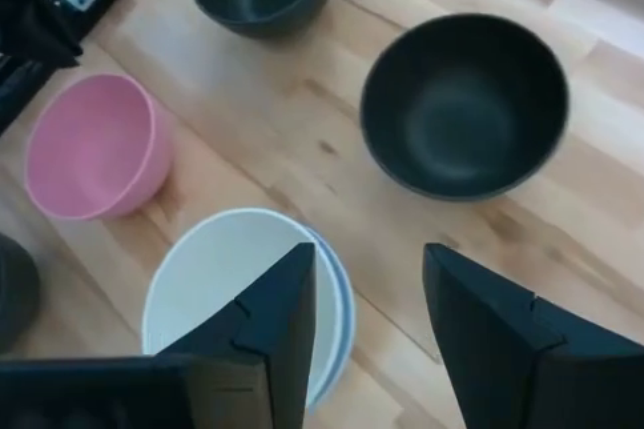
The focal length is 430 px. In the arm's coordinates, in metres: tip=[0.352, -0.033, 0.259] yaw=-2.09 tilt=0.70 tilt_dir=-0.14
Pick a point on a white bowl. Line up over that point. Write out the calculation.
White bowl: pixel (232, 247)
Spot straight below the gripper: (450, 299)
Offset right in the picture ≈ -0.151 m
Offset up in the picture ≈ 0.036 m
Picture right, in the arm's axes = (cos(yaw), sin(yaw)) = (cos(-2.09), sin(-2.09)) = (-0.496, -0.868)
Picture up, in the arm's axes = (-sin(yaw), cos(yaw)) = (0.868, -0.496)
Move = offset right * picture right + offset up * picture up = -0.151 * (-0.496, -0.868) + 0.036 * (0.868, -0.496) = (0.106, 0.113) m
New position = tip + move = (0.352, -0.033) + (0.106, 0.113) = (0.458, 0.080) m
Length of the move = sqrt(0.106^2 + 0.113^2) = 0.155 m
Lined up already (within 0.02 m)? 0.155 >= 0.02, so no
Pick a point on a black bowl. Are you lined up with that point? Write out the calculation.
Black bowl: pixel (466, 95)
Spot straight below the gripper: (450, 299)
Offset right in the picture ≈ 0.026 m
Offset up in the picture ≈ 0.169 m
Picture right, in the arm's axes = (cos(yaw), sin(yaw)) = (cos(-2.09), sin(-2.09)) = (-0.496, -0.868)
Picture up, in the arm's axes = (-sin(yaw), cos(yaw)) = (0.868, -0.496)
Move = offset right * picture right + offset up * picture up = 0.026 * (-0.496, -0.868) + 0.169 * (0.868, -0.496) = (0.134, -0.106) m
New position = tip + move = (0.352, -0.033) + (0.134, -0.106) = (0.486, -0.139) m
Length of the move = sqrt(0.134^2 + (-0.106)^2) = 0.171 m
Lined up (within 0.02 m)? 0.171 >= 0.02, so no
